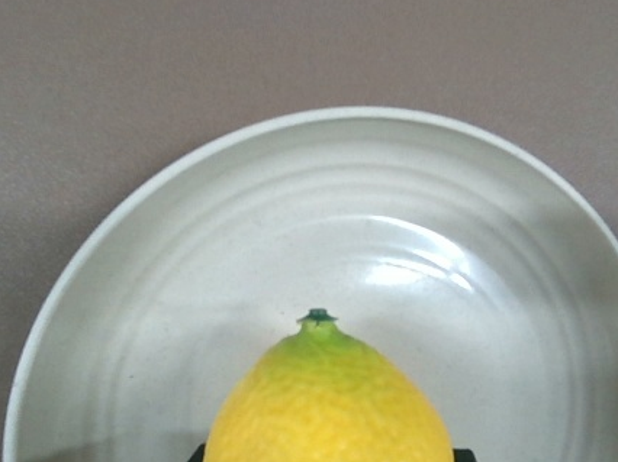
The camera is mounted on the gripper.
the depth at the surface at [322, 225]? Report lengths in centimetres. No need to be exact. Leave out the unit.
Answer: 16
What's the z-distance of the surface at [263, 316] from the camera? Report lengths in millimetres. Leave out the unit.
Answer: 162
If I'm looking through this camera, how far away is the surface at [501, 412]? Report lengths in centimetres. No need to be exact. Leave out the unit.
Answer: 18
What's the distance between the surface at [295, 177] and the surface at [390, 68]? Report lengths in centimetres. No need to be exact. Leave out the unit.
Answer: 5
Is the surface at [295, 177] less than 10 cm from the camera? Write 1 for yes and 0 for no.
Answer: 0
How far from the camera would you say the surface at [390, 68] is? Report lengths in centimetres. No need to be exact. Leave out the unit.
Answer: 18
